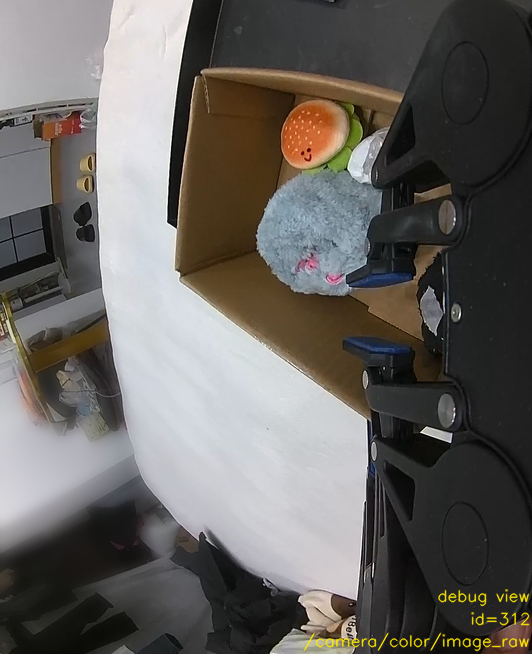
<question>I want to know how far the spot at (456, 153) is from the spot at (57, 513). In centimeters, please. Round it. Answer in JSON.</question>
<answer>{"value_cm": 184}</answer>
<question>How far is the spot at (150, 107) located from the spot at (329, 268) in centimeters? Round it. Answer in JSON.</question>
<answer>{"value_cm": 36}</answer>
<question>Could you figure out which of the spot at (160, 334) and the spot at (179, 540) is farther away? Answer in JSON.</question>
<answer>{"value": "spot at (179, 540)"}</answer>
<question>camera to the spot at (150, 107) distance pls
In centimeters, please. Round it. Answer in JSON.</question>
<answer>{"value_cm": 35}</answer>
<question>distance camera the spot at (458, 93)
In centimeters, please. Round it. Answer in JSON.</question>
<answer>{"value_cm": 4}</answer>
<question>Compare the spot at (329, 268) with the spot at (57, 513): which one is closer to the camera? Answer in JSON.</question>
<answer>{"value": "spot at (329, 268)"}</answer>
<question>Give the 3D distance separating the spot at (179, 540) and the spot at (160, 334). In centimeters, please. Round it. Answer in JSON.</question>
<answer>{"value_cm": 214}</answer>
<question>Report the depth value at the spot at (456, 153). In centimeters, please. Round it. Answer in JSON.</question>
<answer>{"value_cm": 5}</answer>
